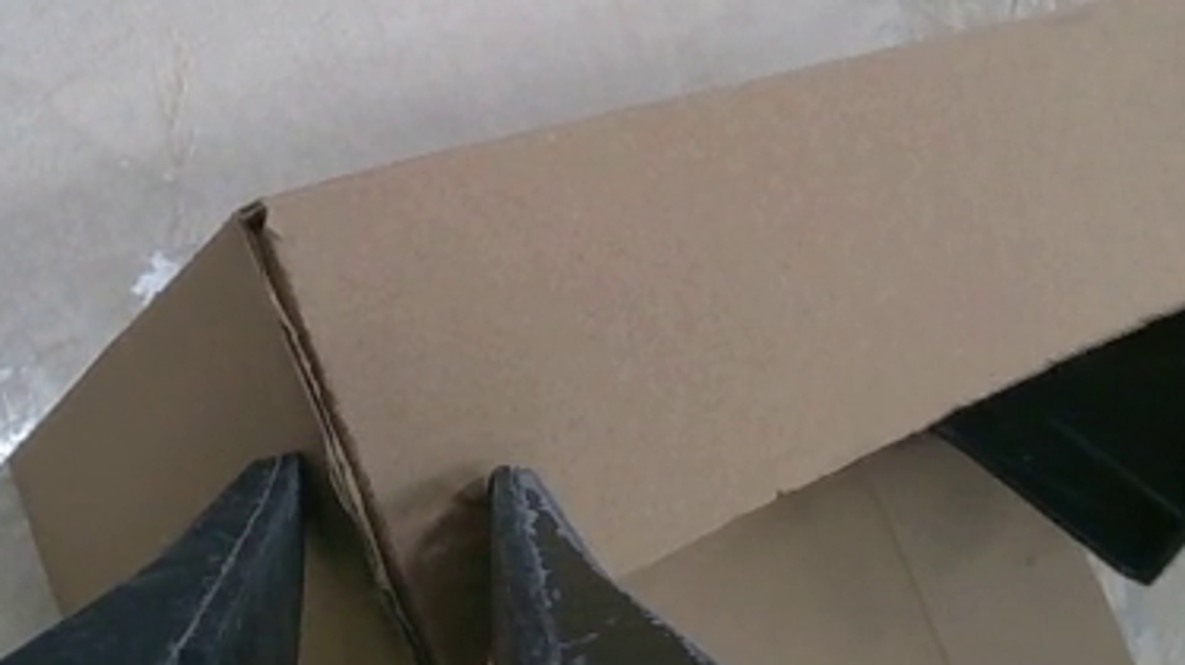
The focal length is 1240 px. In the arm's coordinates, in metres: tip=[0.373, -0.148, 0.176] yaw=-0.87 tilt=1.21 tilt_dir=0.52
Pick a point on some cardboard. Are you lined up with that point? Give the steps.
Cardboard: at (689, 305)
Going straight down, the gripper lands at: (392, 489)
Offset right in the picture ≈ 0.040 m
Offset up in the picture ≈ 0.026 m
Picture right, in the arm's axes = (cos(yaw), sin(yaw)) = (cos(-0.87), sin(-0.87)) = (0.645, -0.764)
Picture up, in the arm's axes = (-sin(yaw), cos(yaw)) = (0.764, 0.645)
Move = offset right × picture right + offset up × picture up = 0.040 × (0.645, -0.764) + 0.026 × (0.764, 0.645) = (0.046, -0.014) m
New position = tip + move = (0.373, -0.148) + (0.046, -0.014) = (0.419, -0.162) m
Distance to move = √(0.046² + (-0.014)²) = 0.048 m
Lined up (within 0.02 m)? 0.048 ≥ 0.02, so no
